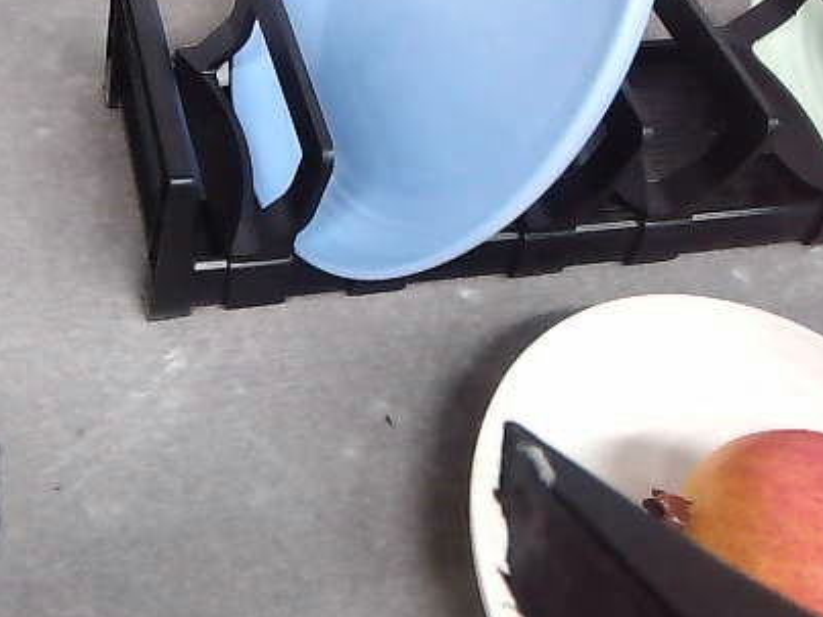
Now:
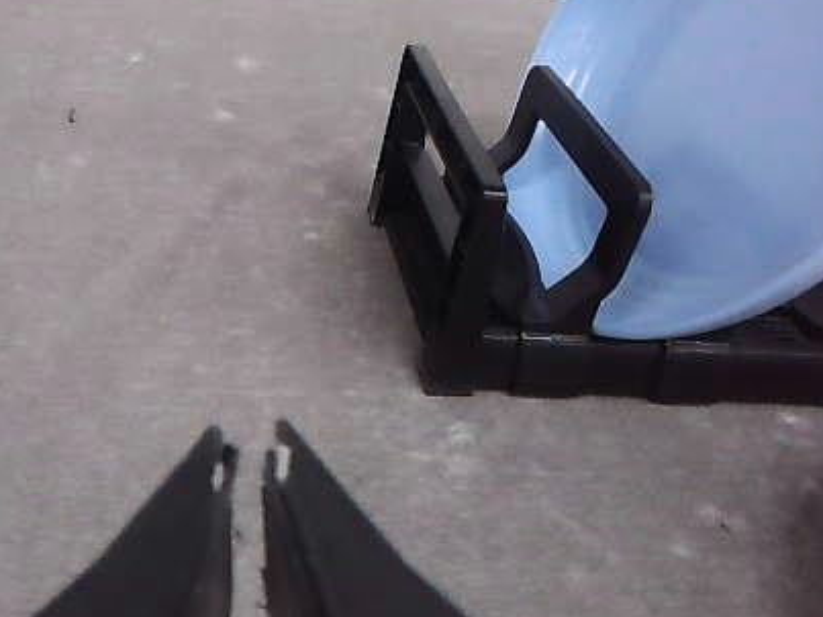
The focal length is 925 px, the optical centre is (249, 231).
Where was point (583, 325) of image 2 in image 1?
[285, 251]
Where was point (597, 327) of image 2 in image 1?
[298, 250]
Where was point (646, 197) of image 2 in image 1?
[328, 153]
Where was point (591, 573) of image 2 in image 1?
[272, 489]
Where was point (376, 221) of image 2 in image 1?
[111, 105]
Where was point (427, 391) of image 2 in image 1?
[149, 317]
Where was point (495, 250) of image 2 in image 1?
[189, 221]
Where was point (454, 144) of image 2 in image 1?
[151, 101]
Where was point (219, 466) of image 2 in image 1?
on the gripper
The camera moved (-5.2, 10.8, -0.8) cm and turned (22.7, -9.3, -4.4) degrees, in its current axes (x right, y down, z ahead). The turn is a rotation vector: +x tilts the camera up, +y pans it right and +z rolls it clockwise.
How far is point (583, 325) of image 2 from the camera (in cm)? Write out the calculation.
Match in image 1: (285, 251)
Lens distortion: small
With the camera's turn undone = (285, 251) rotated by (-22.7, 9.3, 4.4) degrees = (433, 656)
Disparity in y = 656 - 325 = 331 px
Pixels from centre = 656 - 231 = 425 px
Depth = (focal length · move down - pixels from centre · move ahead) / disparity = (925 · 10.8 - 425 · (-0.8)) / 331 = (9990 - (-340)) / 331 = 10330 / 331 = 31.2 cm
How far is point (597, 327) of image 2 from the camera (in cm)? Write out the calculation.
Match in image 1: (298, 250)
Lens distortion: small
With the camera's turn undone = (298, 250) rotated by (-22.7, 9.3, 4.4) degrees = (448, 657)
Disparity in y = 657 - 327 = 330 px
Pixels from centre = 657 - 231 = 426 px
Depth = (focal length · move down - pixels from centre · move ahead) / disparity = (925 · 10.8 - 426 · (-0.8)) / 330 = (9990 - (-340.8)) / 330 = 10330.8 / 330 = 31.3 cm
